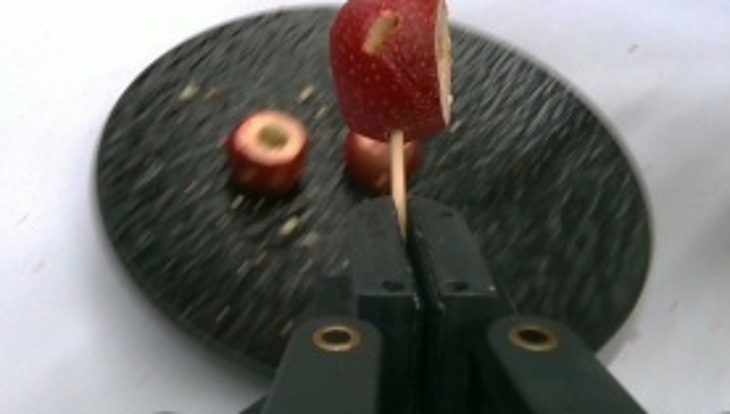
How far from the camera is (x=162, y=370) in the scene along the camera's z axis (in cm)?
17.4

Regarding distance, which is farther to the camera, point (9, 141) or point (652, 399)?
point (9, 141)

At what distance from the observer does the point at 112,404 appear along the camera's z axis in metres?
0.164

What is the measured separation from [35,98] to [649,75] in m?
0.318

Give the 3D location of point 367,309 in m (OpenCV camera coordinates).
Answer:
(0.000, 0.014, 0.078)

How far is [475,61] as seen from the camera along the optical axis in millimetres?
280

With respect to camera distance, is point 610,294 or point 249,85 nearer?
point 610,294

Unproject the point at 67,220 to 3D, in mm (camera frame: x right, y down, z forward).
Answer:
(-110, 5, 206)

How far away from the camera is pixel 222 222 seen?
7.85 inches

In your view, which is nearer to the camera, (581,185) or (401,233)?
(401,233)

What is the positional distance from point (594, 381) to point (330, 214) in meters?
0.156

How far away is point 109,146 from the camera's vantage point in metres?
0.203

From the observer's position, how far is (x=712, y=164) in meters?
0.280

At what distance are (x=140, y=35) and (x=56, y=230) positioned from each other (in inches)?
5.10

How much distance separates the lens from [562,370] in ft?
0.212

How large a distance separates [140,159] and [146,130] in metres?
0.016

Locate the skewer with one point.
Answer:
(396, 177)

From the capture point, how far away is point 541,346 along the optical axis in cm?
6.9
